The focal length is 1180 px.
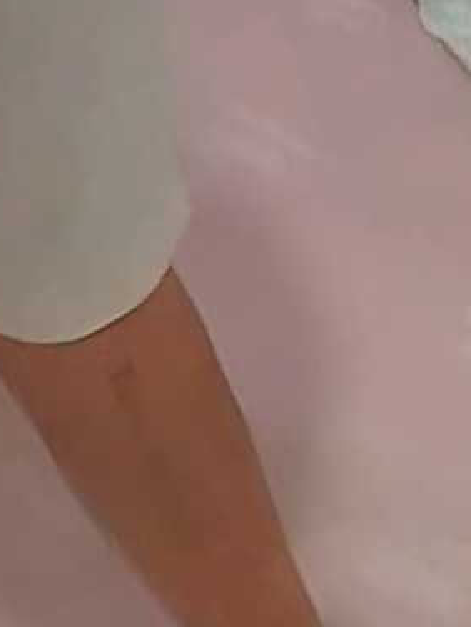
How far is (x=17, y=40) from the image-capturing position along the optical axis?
0.34m

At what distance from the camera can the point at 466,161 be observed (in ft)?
3.13

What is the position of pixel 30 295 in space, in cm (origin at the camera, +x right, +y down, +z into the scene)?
(-6.9, -0.6, 39.1)

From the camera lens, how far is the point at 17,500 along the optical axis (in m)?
0.70

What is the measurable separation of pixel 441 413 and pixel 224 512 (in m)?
0.43

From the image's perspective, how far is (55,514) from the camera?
2.277 feet

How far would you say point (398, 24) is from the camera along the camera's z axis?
40.43 inches

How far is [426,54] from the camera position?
1010 mm

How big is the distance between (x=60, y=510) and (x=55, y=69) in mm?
392

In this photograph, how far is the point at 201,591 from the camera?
1.467 ft

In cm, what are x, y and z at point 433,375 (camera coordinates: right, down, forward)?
(14.5, 4.5, 87.0)

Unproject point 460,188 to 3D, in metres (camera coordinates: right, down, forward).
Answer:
(0.179, -0.100, 0.947)

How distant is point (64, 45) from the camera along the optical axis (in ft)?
1.15

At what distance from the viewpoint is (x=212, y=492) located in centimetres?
44.4
